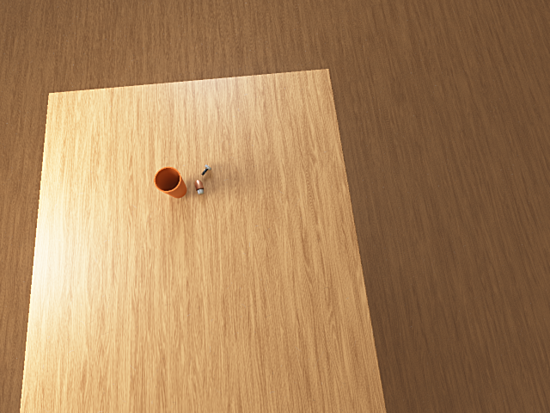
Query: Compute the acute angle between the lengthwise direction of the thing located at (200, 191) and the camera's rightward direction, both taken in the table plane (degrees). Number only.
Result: 72
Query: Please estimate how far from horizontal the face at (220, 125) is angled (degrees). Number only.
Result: 0
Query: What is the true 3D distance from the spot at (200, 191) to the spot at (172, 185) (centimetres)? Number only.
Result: 8.6
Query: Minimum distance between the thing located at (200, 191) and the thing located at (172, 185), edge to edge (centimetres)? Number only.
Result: 2.3
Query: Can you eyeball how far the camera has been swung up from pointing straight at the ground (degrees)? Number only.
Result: 14
